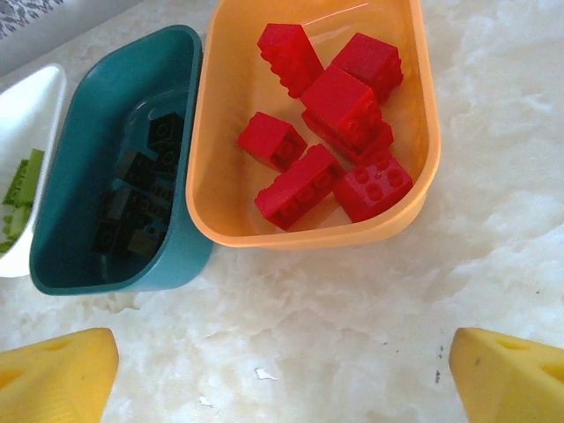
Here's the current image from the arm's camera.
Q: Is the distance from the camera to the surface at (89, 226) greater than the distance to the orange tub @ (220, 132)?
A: yes
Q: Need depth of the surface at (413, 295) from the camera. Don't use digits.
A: nine inches
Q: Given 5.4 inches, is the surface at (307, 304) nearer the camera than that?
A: no
